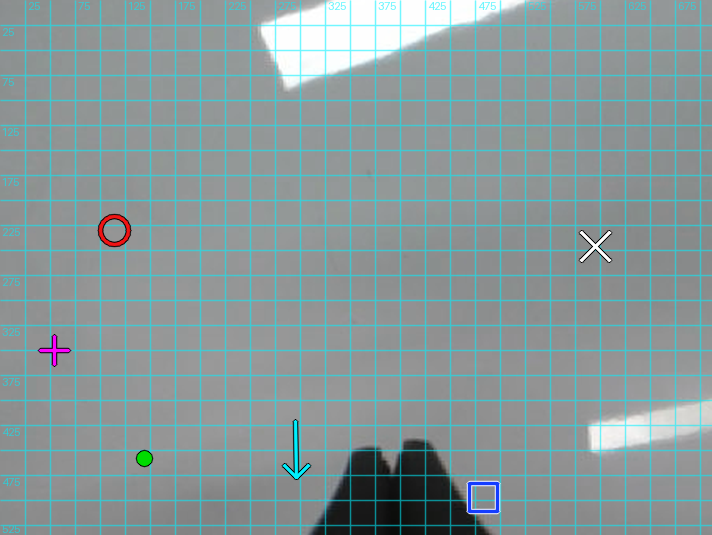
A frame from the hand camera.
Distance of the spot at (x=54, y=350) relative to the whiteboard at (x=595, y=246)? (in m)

approx. 0.151 m

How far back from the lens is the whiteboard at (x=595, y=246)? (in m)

approx. 0.197 m

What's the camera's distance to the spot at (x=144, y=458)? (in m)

approx. 0.217 m

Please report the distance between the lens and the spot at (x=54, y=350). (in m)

approx. 0.223 m

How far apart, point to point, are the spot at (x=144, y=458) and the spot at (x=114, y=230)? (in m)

approx. 0.064 m

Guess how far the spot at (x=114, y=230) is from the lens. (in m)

approx. 0.222 m

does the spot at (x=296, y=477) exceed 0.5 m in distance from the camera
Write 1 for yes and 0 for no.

0

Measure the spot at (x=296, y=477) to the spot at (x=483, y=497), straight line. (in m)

approx. 0.050 m

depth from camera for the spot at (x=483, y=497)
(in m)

approx. 0.199 m

